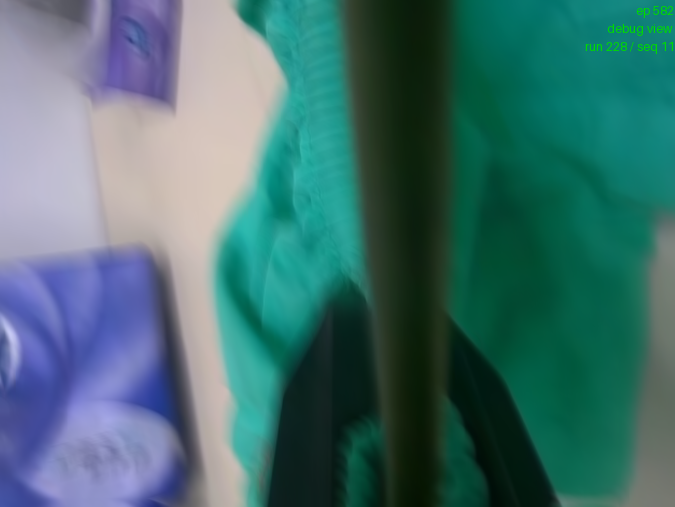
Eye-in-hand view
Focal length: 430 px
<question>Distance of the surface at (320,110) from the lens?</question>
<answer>9 centimeters.</answer>
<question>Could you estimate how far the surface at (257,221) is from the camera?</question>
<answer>12 centimeters.</answer>
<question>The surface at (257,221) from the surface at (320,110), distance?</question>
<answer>4 centimeters.</answer>
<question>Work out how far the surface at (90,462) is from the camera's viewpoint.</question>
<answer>36 centimeters.</answer>
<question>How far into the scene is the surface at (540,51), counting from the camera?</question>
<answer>15 centimeters.</answer>
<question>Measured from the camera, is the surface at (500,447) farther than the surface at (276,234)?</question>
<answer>No.</answer>
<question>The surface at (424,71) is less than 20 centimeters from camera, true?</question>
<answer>Yes.</answer>
